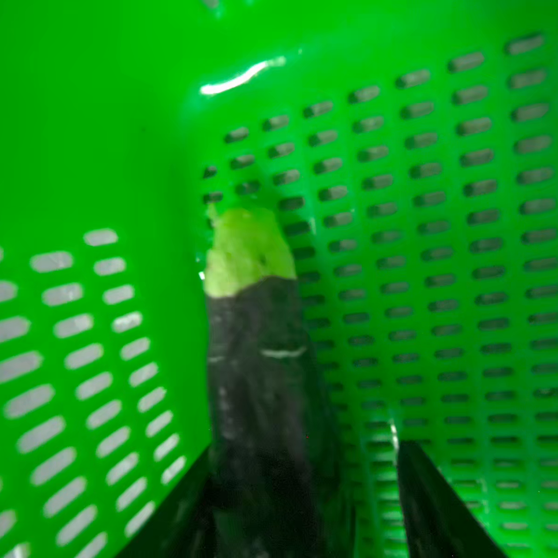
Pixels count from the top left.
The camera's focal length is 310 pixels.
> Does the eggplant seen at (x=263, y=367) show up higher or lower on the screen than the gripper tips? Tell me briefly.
The eggplant seen at (x=263, y=367) is higher in the picture.
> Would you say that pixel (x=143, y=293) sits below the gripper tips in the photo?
No.
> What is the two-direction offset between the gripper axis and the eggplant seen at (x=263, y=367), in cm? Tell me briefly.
Just 1.3 cm to the left and 3.7 cm up.
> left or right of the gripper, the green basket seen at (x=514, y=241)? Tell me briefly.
Going by the photo, right.
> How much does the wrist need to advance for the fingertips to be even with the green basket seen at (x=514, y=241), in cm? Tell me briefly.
Looks like 1.3 cm.
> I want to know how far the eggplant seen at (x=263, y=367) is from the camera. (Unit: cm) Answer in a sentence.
I'd say 7.4 cm.
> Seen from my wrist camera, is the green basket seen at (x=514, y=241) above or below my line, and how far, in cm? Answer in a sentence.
It's 6.0 cm up.
